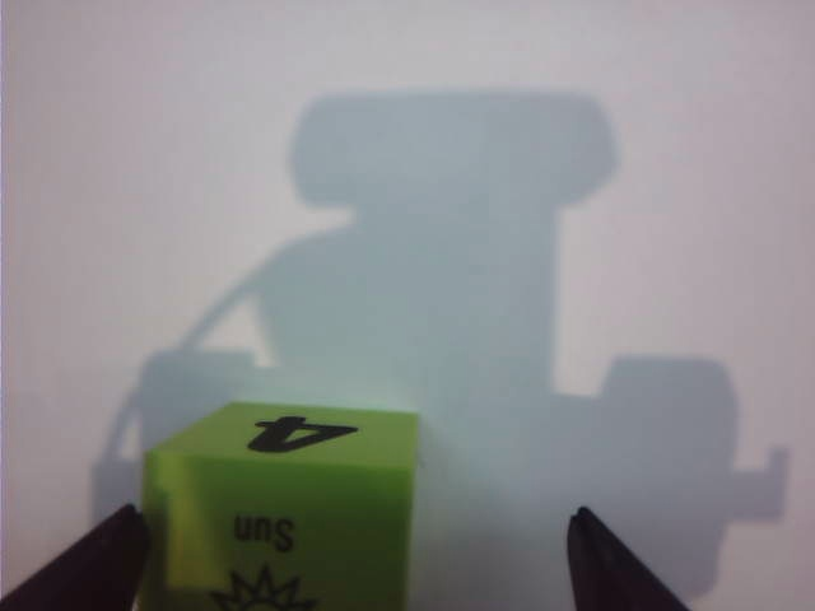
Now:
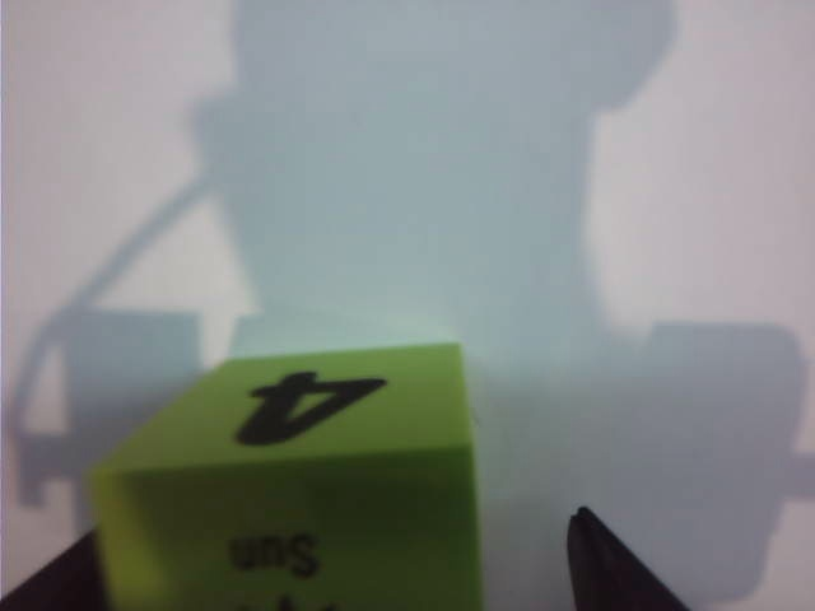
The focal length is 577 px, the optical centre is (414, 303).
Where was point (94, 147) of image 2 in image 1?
[132, 259]
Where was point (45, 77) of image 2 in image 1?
[98, 210]
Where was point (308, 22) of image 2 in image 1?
[291, 171]
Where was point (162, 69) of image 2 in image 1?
[185, 204]
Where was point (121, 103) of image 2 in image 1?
[154, 229]
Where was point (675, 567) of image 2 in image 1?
hidden
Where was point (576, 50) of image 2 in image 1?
[479, 187]
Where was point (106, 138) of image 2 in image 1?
[141, 253]
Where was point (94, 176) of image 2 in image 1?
[130, 281]
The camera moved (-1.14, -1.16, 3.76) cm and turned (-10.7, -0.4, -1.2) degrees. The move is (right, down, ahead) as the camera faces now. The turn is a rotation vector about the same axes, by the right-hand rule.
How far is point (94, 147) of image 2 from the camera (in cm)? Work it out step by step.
Match in image 1: (132, 259)
Lens distortion: small
With the camera's turn undone = (132, 259) rotated by (10.7, 0.4, 1.2) degrees = (130, 142)
Shift in x = 130 - 94 = 36 px
Pixels from centre = 130 - 414 = -284 px
Depth = (focal length * move right - pixels from centre * move ahead) / shift = (577 * (-1.14) - (-284) * 3.76) / 36 = (-657.78 - (-1067.84)) / 36 = 410.06 / 36 = 11.4 cm
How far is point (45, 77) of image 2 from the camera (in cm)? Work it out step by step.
Match in image 1: (98, 210)
Lens distortion: small
With the camera's turn undone = (98, 210) rotated by (10.7, 0.4, 1.2) degrees = (91, 88)
Shift in x = 91 - 45 = 46 px
Pixels from centre = 91 - 414 = -323 px
Depth = (focal length * move right - pixels from centre * move ahead) / shift = (577 * (-1.14) - (-323) * 3.76) / 46 = (-657.78 - (-1214.48)) / 46 = 556.7 / 46 = 12.1 cm
